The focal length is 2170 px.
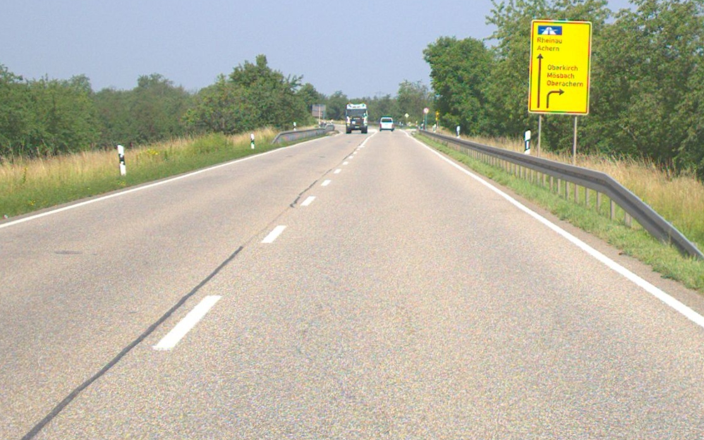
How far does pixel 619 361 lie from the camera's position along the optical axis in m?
13.7

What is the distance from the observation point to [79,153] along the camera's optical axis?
173 ft

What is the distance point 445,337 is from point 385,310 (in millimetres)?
2135

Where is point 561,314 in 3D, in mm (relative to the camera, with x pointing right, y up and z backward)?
(1629, -729, -16834)

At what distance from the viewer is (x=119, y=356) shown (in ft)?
44.8

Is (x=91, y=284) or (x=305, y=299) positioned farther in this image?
(x=91, y=284)

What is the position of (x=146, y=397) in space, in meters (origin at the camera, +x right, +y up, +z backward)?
(-1.11, -0.95, -11.74)

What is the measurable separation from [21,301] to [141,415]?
670 centimetres

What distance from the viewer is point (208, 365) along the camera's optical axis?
13.3 m

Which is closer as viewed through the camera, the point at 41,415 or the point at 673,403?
the point at 41,415

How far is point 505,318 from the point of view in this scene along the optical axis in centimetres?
1649

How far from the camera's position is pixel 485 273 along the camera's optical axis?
21.1 meters

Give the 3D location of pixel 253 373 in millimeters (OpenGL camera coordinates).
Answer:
(-581, -900, -12877)

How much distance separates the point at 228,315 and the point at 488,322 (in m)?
1.98

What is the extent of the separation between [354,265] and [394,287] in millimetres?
2805

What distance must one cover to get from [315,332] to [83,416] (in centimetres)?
447

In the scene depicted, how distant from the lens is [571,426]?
35.4ft

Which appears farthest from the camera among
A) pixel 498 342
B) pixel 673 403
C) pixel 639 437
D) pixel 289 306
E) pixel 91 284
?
pixel 91 284

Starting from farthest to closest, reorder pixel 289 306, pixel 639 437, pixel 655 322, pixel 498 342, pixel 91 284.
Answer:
pixel 91 284 > pixel 289 306 > pixel 655 322 > pixel 498 342 > pixel 639 437

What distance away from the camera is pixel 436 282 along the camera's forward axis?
19.8 meters

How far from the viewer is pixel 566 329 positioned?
617 inches

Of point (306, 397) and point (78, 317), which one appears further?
point (78, 317)

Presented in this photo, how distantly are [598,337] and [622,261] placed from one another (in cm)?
801
